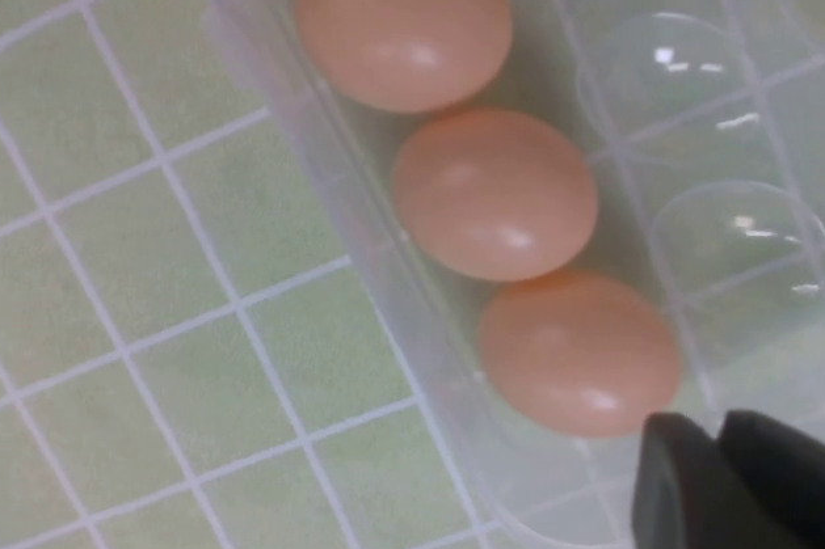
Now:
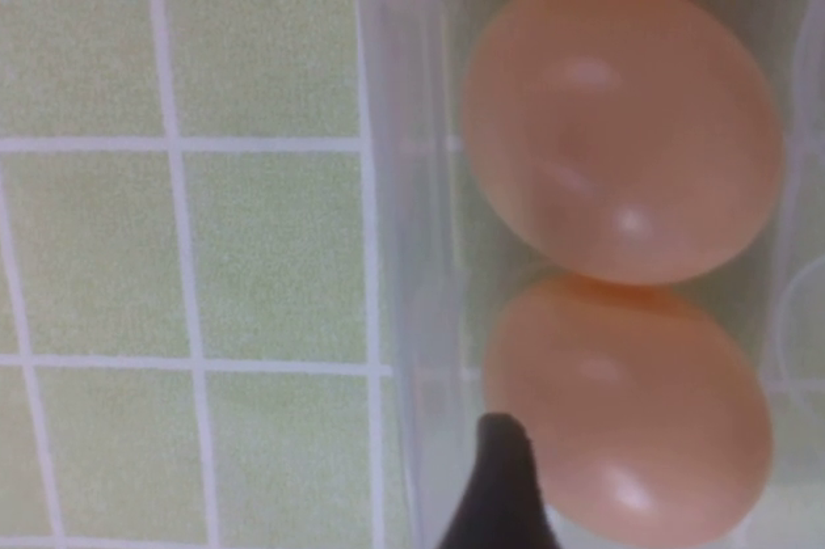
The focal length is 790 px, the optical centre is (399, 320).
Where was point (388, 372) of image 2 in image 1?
[426, 397]
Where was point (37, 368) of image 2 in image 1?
[202, 485]
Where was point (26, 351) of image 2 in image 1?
[191, 475]
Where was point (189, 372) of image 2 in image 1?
[301, 447]
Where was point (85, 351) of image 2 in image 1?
[229, 461]
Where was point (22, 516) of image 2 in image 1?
out of view
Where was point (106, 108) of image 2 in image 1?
[188, 299]
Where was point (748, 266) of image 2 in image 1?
[626, 234]
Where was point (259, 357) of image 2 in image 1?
[342, 419]
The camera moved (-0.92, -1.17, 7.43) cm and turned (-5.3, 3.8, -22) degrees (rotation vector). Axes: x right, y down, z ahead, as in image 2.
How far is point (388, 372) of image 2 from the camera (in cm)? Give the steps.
In image 1: (426, 397)
Lens distortion: small
Corrected for the turn = (426, 397) rotated by (5.3, -3.8, 22) degrees = (358, 320)
Parallax in y = 320 - 372 = -52 px
Pixels from centre = 320 - 320 = 0 px
Depth = (focal length * move down - pixels from centre * move ahead) / parallax = (790 * (-1.17) - 0 * 7.43) / (-52) = (-924.3 - 0) / (-52) = -924.3 / (-52) = 17.8 cm
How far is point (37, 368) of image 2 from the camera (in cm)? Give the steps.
In image 1: (202, 485)
Lens distortion: small
Corrected for the turn = (202, 485) rotated by (5.3, -3.8, 22) degrees = (114, 318)
Parallax in x = 114 - 37 = 77 px
Pixels from centre = 114 - 399 = -285 px
Depth = (focal length * move right - pixels from centre * move ahead) / parallax = (790 * (-0.92) - (-285) * 7.43) / 77 = (-726.8 - (-2117.55)) / 77 = 1390.75 / 77 = 18.1 cm
